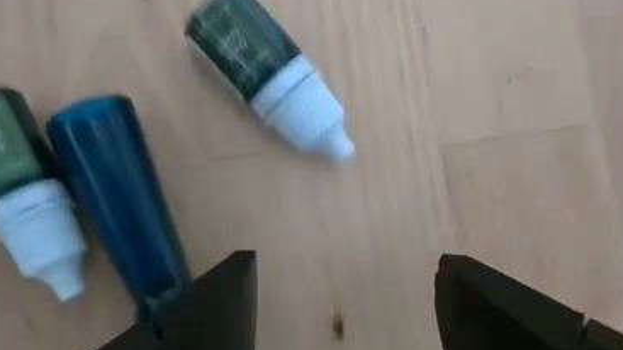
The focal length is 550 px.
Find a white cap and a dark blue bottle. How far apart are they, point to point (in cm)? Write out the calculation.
White cap: at (38, 231), depth: about 11.7 cm
Dark blue bottle: at (94, 131), depth: about 11.5 cm
Difference in the image plane: about 2.5 cm
Depth difference = 11.7 - 11.5 = 0.2 cm
Distance = sqrt(difference in the image plane^2 + depth difference^2) = sqrt(2.5^2 + 0.2^2) = 2.5 cm
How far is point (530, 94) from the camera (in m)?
0.15
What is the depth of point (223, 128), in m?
0.14
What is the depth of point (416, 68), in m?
0.14
